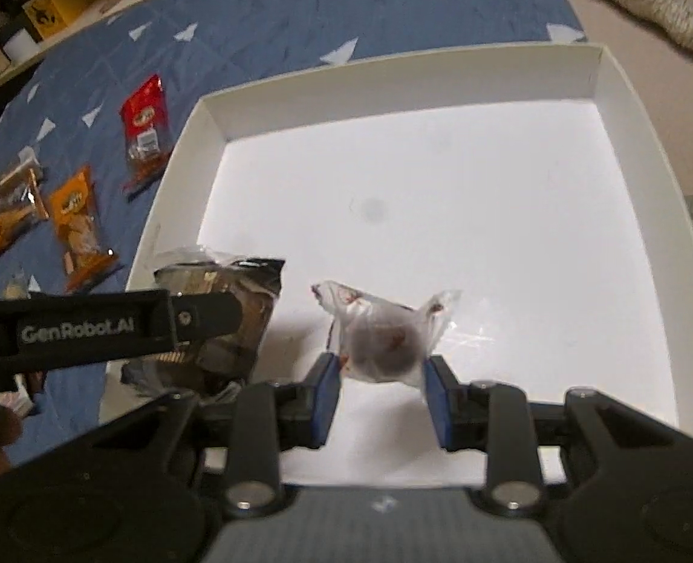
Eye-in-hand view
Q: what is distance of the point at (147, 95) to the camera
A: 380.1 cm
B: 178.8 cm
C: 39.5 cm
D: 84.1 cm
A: C: 39.5 cm
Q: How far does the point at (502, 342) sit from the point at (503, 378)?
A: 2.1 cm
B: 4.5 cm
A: A: 2.1 cm
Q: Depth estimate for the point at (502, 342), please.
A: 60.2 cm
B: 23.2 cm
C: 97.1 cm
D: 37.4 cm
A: B: 23.2 cm
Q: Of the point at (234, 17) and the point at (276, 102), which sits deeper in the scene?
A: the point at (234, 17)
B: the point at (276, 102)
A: A: the point at (234, 17)
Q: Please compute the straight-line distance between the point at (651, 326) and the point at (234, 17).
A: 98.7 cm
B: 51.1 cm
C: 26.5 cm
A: B: 51.1 cm
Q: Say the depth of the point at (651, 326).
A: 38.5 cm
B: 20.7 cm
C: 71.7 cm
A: B: 20.7 cm
